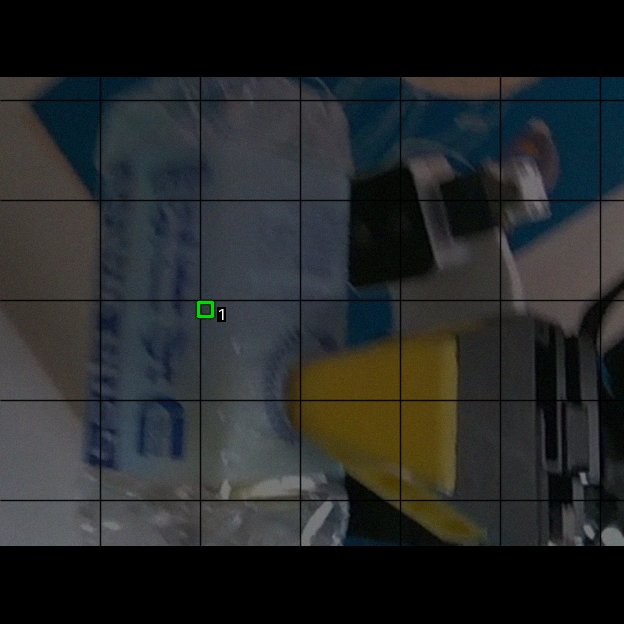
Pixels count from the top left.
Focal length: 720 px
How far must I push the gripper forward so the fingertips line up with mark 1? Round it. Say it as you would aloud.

Seven centimetres

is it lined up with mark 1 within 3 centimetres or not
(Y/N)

Y

